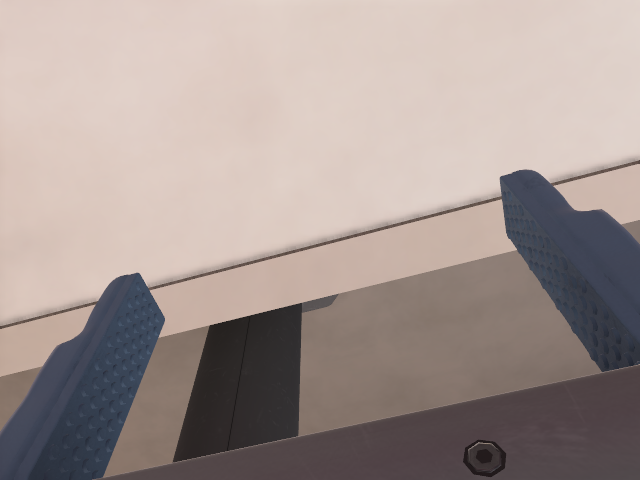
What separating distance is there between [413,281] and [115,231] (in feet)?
3.356

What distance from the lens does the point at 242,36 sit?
0.333 meters

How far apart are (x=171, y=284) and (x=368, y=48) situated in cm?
24.6

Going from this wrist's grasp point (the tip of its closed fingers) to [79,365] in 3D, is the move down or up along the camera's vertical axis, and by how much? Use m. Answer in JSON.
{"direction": "down", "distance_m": 0.026}

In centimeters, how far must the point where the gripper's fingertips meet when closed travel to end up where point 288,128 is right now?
22.8

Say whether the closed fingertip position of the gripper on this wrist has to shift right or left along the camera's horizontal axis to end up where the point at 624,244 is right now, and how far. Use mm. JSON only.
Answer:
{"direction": "right", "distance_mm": 62}

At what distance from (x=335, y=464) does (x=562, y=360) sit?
5.321ft

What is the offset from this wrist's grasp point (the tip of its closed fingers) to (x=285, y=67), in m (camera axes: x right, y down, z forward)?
(-0.023, -0.122, 0.189)

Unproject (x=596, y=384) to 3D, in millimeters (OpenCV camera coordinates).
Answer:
(34, 18, 62)

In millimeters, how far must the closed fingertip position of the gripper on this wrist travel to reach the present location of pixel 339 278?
273

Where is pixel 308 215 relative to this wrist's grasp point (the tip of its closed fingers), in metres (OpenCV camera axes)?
(-0.009, -0.023, 0.246)

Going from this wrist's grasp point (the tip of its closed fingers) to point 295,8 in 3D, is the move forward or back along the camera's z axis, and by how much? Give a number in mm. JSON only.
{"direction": "forward", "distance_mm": 171}

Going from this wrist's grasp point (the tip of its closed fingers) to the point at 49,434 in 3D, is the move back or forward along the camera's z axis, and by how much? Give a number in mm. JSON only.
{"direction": "back", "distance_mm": 51}

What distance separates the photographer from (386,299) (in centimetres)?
136.2

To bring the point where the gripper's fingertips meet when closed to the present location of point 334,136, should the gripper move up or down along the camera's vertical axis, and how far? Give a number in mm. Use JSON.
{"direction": "up", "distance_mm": 80}

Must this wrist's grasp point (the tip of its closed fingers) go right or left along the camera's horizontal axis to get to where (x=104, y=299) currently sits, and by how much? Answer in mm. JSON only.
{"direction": "left", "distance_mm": 62}

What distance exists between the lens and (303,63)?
342 mm

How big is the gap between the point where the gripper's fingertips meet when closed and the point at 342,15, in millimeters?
230

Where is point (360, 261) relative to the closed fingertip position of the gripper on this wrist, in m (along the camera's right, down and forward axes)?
(0.034, 0.014, 0.263)

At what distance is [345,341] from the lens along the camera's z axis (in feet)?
4.707
